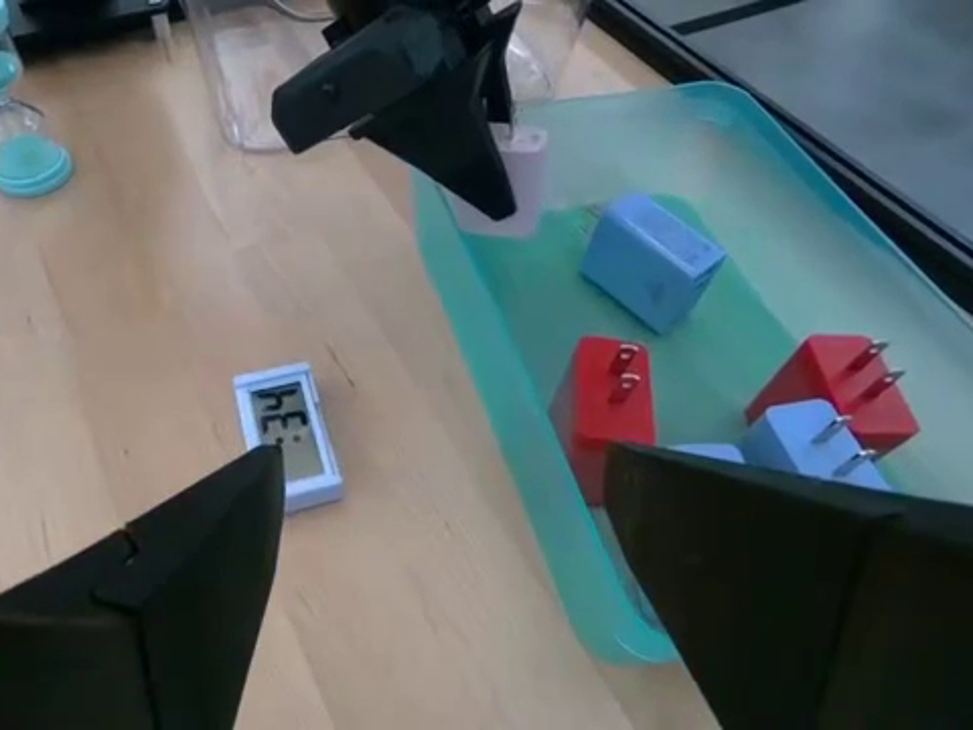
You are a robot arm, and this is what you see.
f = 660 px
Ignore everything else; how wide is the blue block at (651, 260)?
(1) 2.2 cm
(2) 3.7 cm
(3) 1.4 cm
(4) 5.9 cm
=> (4)
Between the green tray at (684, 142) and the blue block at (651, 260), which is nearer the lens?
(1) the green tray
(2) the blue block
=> (2)
